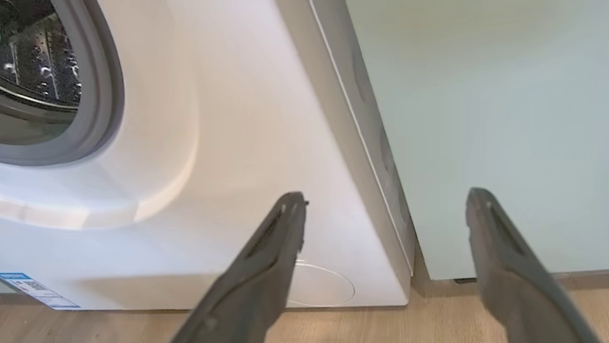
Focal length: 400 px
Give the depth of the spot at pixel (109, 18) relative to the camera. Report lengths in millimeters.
Approx. 295 millimeters.
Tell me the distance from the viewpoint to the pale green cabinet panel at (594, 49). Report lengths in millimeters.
Approx. 208 millimeters.
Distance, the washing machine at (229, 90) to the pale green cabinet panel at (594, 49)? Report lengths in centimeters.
Approx. 24 centimeters.
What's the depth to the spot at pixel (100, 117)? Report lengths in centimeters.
Approx. 37 centimeters.
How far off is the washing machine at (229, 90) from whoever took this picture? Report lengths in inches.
Approx. 11 inches.
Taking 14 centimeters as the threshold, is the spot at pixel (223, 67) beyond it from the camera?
Yes.
